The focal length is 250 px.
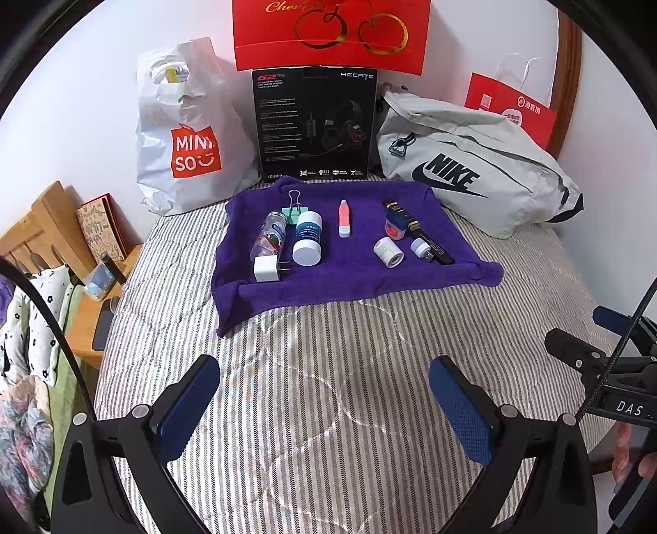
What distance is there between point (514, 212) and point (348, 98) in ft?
1.126

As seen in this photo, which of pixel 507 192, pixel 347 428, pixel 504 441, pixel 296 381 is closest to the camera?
pixel 504 441

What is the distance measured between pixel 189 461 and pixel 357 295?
26.9 cm

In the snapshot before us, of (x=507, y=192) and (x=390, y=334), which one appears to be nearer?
(x=390, y=334)

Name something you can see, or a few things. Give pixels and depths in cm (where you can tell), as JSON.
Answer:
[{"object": "clear bottle", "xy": [269, 236]}, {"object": "purple towel", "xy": [349, 279], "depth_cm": 27.9}]

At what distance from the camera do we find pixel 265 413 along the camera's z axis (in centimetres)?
22.2

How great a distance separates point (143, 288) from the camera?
1.040 ft

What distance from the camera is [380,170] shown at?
504 millimetres

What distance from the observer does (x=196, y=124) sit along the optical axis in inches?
10.70

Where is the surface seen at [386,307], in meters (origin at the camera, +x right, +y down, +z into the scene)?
(0.074, 0.028, 0.300)

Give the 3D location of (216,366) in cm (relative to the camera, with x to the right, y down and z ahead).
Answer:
(-4.8, 3.6, 10.1)

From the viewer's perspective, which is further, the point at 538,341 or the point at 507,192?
the point at 507,192

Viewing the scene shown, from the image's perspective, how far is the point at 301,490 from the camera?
0.176 m

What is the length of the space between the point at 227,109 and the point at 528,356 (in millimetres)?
564

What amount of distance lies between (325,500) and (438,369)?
0.603 feet

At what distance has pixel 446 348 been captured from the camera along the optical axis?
0.868 feet

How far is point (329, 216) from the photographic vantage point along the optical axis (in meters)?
0.396

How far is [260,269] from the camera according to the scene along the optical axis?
11.79 inches
